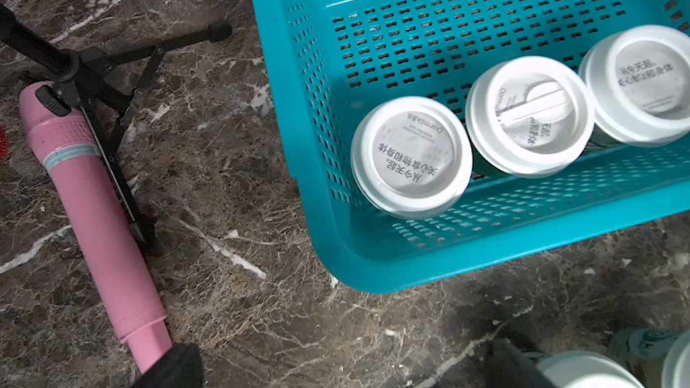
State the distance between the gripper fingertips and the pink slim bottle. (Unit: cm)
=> 24 cm.
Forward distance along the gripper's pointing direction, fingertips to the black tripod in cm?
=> 17 cm.
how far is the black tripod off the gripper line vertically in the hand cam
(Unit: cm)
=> Up 4 cm.
